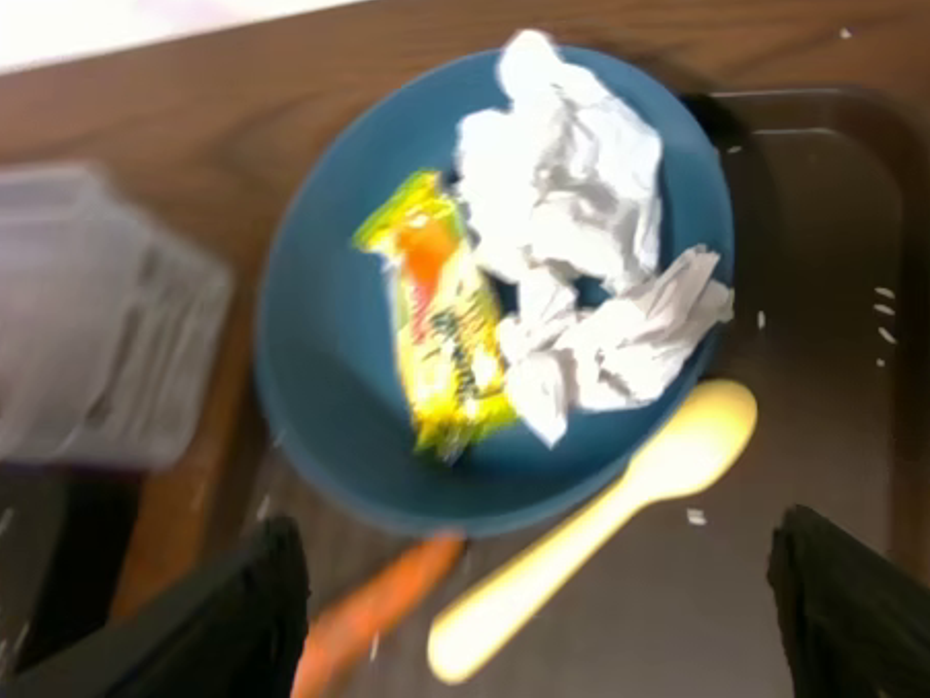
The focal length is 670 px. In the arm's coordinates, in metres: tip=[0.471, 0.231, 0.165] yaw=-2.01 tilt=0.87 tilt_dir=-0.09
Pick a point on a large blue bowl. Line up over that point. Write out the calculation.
Large blue bowl: at (330, 386)
Going straight down, the gripper lands at: (703, 580)
Gap right in the picture ≈ -0.149 m
Gap up in the picture ≈ 0.079 m
Picture right, in the arm's axes = (cos(yaw), sin(yaw)) = (cos(-2.01), sin(-2.01)) = (-0.425, -0.905)
Picture up, in the arm's axes = (-sin(yaw), cos(yaw)) = (0.905, -0.425)
Move = gap right × picture right + gap up × picture up = -0.149 × (-0.425, -0.905) + 0.079 × (0.905, -0.425) = (0.135, 0.101) m
Goal = tip + move = (0.471, 0.231) + (0.135, 0.101) = (0.606, 0.332) m
Length of the move = √(0.135² + 0.101²) = 0.169 m
Lined up before moving (within 0.02 m)? 0.169 ≥ 0.02, so no
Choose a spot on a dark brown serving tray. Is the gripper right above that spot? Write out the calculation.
Dark brown serving tray: at (659, 629)
Going straight down, the gripper lands at: (703, 580)
Gap right in the picture ≈ -0.018 m
Gap up in the picture ≈ -0.016 m
Picture right, in the arm's axes = (cos(yaw), sin(yaw)) = (cos(-2.01), sin(-2.01)) = (-0.425, -0.905)
Picture up, in the arm's axes = (-sin(yaw), cos(yaw)) = (0.905, -0.425)
Move = gap right × picture right + gap up × picture up = -0.018 × (-0.425, -0.905) + (-0.016) × (0.905, -0.425) = (-0.007, 0.023) m
Goal = tip + move = (0.471, 0.231) + (-0.007, 0.023) = (0.464, 0.254) m
Length of the move = √((-0.007)² + 0.023²) = 0.024 m
Lined up (within 0.02 m)? 0.024 ≥ 0.02, so no
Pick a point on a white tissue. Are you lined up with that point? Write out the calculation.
White tissue: at (558, 159)
Going straight down, the gripper lands at: (703, 580)
Gap right in the picture ≈ -0.033 m
Gap up in the picture ≈ 0.150 m
Picture right, in the arm's axes = (cos(yaw), sin(yaw)) = (cos(-2.01), sin(-2.01)) = (-0.425, -0.905)
Picture up, in the arm's axes = (-sin(yaw), cos(yaw)) = (0.905, -0.425)
Move = gap right × picture right + gap up × picture up = -0.033 × (-0.425, -0.905) + 0.150 × (0.905, -0.425) = (0.150, -0.034) m
Goal = tip + move = (0.471, 0.231) + (0.150, -0.034) = (0.621, 0.197) m
Length of the move = √(0.150² + (-0.034)²) = 0.154 m
Lined up (within 0.02 m)? 0.154 ≥ 0.02, so no
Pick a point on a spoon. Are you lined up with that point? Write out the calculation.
Spoon: at (690, 451)
Going straight down, the gripper lands at: (703, 580)
Gap right in the picture ≈ 0.000 m
Gap up in the picture ≈ 0.045 m
Picture right, in the arm's axes = (cos(yaw), sin(yaw)) = (cos(-2.01), sin(-2.01)) = (-0.425, -0.905)
Picture up, in the arm's axes = (-sin(yaw), cos(yaw)) = (0.905, -0.425)
Move = gap right × picture right + gap up × picture up = 0.000 × (-0.425, -0.905) + 0.045 × (0.905, -0.425) = (0.041, -0.019) m
Goal = tip + move = (0.471, 0.231) + (0.041, -0.019) = (0.512, 0.212) m
Length of the move = √(0.041² + (-0.019)²) = 0.045 m
Lined up (within 0.02 m)? 0.045 ≥ 0.02, so no
